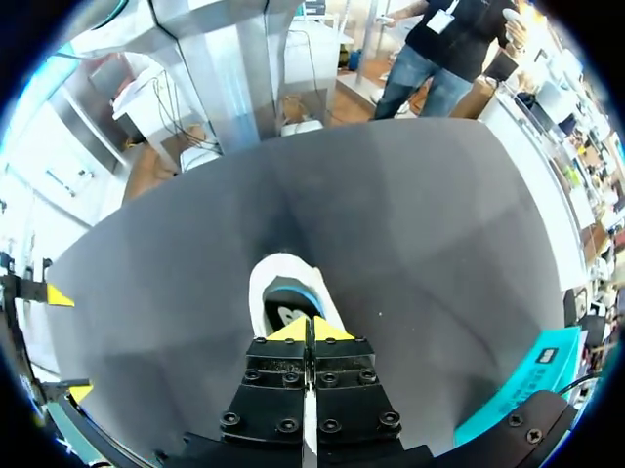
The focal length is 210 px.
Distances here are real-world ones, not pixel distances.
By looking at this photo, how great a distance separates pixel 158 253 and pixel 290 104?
1.641 m

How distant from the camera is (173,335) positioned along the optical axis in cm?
23.6

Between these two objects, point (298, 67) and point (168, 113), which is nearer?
point (168, 113)

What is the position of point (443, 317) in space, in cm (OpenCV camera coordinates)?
(20.4, 12.1, 25.4)

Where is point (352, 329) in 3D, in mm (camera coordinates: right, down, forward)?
(54, 120, 252)

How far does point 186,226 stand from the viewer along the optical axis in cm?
29.3

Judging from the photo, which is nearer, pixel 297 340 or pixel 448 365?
pixel 297 340

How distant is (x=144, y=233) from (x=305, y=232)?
296 millimetres

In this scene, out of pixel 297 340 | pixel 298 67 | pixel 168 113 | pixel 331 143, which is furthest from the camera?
pixel 298 67

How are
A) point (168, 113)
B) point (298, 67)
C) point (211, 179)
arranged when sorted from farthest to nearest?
point (298, 67) → point (168, 113) → point (211, 179)

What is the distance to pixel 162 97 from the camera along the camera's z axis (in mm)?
575

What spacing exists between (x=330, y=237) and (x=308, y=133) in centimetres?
21.3

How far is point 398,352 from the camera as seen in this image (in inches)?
9.43

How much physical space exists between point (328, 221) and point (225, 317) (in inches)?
7.92

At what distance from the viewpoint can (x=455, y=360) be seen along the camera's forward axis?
0.229 m

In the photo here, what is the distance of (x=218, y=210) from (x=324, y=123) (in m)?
1.130

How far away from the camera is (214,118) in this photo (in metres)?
0.546

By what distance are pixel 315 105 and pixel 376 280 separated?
1.212 meters

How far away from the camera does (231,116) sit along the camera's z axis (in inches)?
20.56

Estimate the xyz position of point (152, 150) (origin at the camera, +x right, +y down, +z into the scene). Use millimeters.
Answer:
(-1393, -778, 1298)

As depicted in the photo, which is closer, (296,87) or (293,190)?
(293,190)

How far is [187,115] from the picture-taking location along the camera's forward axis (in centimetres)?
73.9

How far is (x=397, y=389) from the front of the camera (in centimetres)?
22.0
